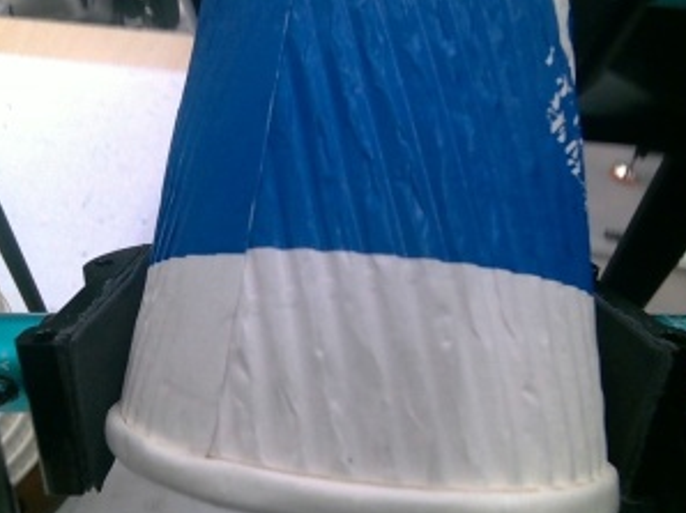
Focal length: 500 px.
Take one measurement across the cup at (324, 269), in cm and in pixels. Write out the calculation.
Real size ≈ 6.2 cm
Edge pixels: (148, 269), (590, 269)
Size in pixels = 590 - 148 = 442 px
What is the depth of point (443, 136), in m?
0.062
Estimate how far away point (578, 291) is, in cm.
6.6
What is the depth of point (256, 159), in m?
0.064
